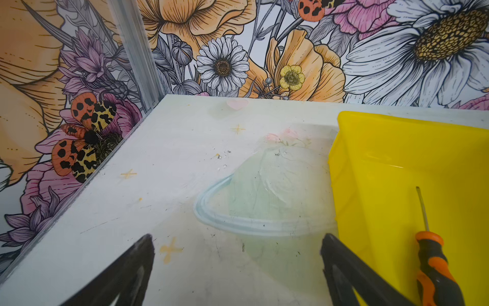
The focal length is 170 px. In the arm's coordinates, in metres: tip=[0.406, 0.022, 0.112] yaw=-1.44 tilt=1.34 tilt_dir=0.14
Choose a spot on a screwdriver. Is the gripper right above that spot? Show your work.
Screwdriver: pixel (438, 289)
Spot straight below the gripper: (239, 296)
Gap right in the picture ~ 0.169 m
Gap up in the picture ~ -0.001 m
Picture right, in the arm's axes = (cos(yaw), sin(yaw)) = (cos(-1.44), sin(-1.44)) = (0.130, -0.991)
Picture up, in the arm's axes = (-sin(yaw), cos(yaw)) = (0.991, 0.130)
Move = gap right * picture right + gap up * picture up = 0.169 * (0.130, -0.991) + (-0.001) * (0.991, 0.130) = (0.021, -0.168) m
New position = tip + move = (0.406, 0.022) + (0.021, -0.168) = (0.427, -0.146) m
Distance to move = sqrt(0.021**2 + (-0.168)**2) = 0.169 m
Lined up (within 0.02 m)? 0.169 >= 0.02, so no
